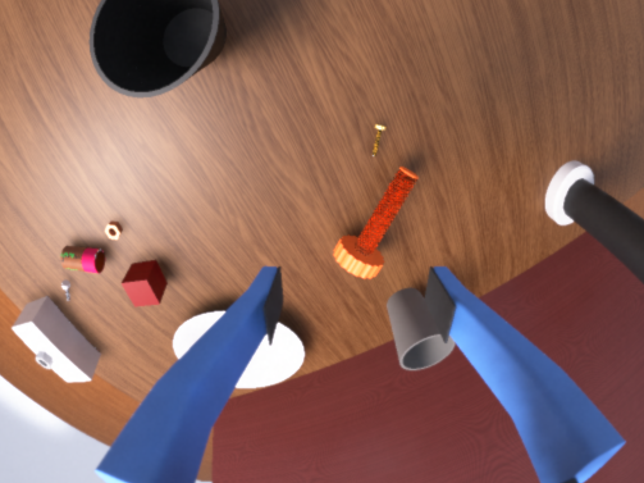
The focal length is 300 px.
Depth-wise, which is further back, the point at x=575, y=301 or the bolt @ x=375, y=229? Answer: The point at x=575, y=301.
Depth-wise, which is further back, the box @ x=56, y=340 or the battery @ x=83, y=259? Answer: The box.
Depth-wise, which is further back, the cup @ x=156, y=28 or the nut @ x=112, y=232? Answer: The nut.
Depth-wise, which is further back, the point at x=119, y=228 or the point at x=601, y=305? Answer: The point at x=601, y=305.
